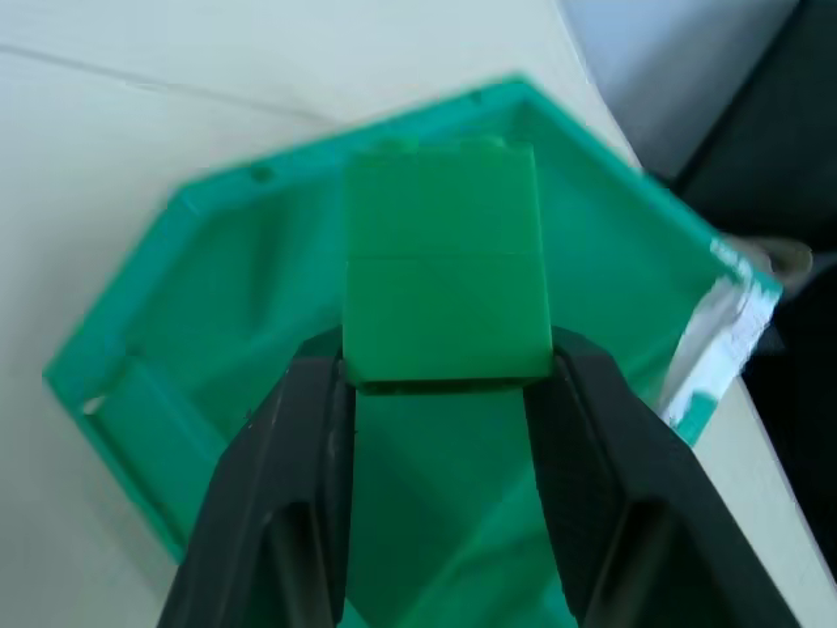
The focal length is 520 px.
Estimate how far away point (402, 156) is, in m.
0.09
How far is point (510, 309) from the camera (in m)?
0.08
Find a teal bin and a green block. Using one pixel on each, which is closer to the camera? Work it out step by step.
Teal bin: pixel (119, 357), depth ≈ 12.3 cm
Green block: pixel (445, 268), depth ≈ 8.1 cm
Depths: 8.1 < 12.3
Answer: green block
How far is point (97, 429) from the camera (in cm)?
11.9
